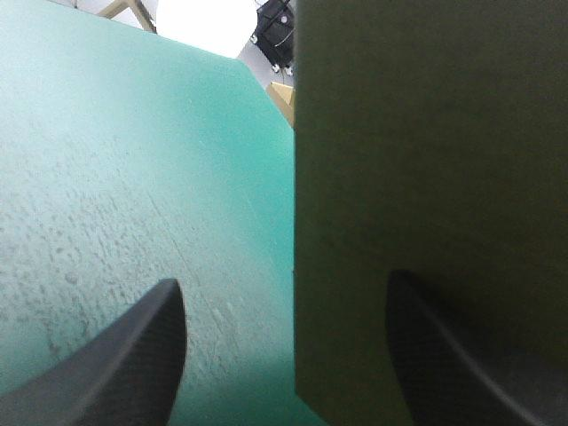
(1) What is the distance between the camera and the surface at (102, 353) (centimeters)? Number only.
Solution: 8
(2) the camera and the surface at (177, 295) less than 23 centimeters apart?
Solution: yep
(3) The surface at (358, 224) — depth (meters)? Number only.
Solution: 0.13
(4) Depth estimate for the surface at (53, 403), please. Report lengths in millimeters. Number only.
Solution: 65
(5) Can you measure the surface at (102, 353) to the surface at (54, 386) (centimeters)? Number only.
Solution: 1
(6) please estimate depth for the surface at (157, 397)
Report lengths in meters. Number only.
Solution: 0.10
